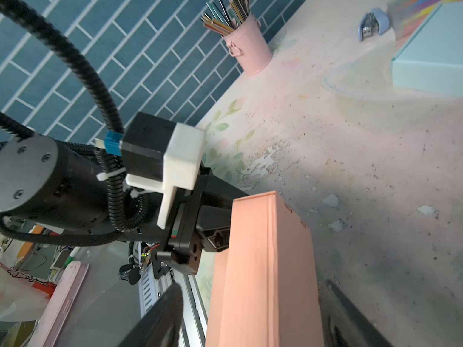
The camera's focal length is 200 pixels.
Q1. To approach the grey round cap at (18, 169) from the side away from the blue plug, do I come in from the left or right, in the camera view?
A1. Left

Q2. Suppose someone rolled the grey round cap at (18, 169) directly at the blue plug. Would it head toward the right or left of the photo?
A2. Right

